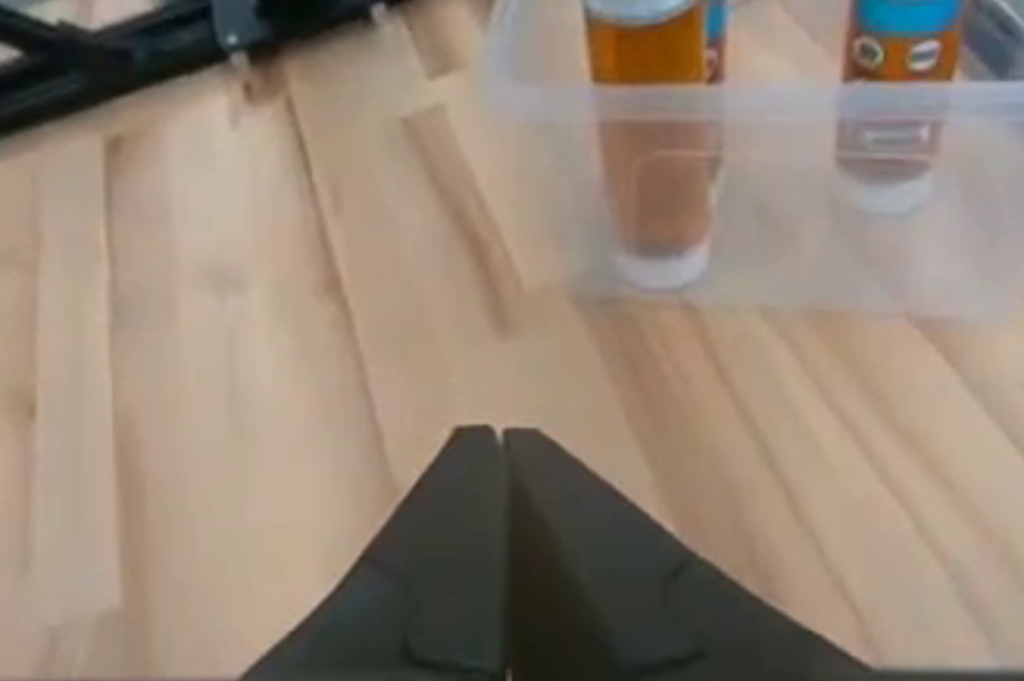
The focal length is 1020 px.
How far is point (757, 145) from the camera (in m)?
0.420
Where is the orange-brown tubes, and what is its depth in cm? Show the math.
Pixel: (641, 29)
Opposite edges: (584, 14), (703, 7)
Apparent size = √((703 − 584)² + (14 − 7)²) = 119 px
Physical size ≈ 4.7 cm
Depth = focal length × physical size ÷ apparent size = 1020 × 4.7 ÷ 119 = 40.3 cm
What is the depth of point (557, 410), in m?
0.489
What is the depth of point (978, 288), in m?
0.453
